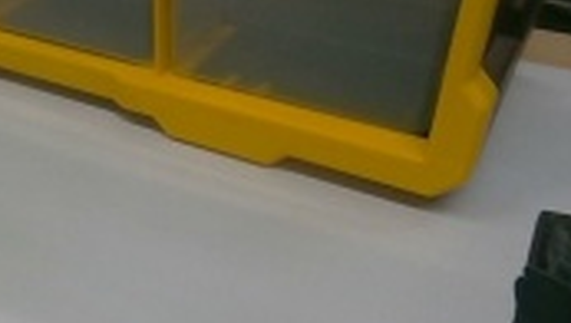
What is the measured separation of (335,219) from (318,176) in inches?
1.13

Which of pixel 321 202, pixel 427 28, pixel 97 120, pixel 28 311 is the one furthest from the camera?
pixel 97 120

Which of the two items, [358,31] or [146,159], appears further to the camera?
[146,159]

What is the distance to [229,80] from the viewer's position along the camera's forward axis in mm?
315

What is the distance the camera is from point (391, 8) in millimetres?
272

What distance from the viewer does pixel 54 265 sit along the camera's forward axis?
0.829 feet

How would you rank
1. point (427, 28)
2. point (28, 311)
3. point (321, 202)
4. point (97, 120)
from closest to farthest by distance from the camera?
1. point (28, 311)
2. point (427, 28)
3. point (321, 202)
4. point (97, 120)

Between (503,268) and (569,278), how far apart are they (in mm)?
192

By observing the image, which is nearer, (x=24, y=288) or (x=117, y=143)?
(x=24, y=288)

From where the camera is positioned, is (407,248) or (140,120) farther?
(140,120)

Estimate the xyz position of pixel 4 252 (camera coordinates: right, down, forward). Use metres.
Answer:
(-0.105, 0.034, 0.255)

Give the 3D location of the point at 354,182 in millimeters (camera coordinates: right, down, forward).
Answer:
(28, 9, 313)

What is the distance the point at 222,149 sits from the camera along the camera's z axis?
0.319 meters

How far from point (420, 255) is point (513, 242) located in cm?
3.7

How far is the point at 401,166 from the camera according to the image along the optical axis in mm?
290

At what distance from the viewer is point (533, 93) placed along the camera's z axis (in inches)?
15.41

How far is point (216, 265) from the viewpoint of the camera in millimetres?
262

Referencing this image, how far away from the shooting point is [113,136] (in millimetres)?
327

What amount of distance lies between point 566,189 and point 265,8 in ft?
0.474

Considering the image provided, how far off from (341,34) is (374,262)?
8.7 cm

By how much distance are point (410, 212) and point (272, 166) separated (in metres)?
0.061

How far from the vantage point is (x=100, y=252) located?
26.1 cm

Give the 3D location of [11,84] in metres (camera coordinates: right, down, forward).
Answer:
(-0.143, -0.041, 0.360)
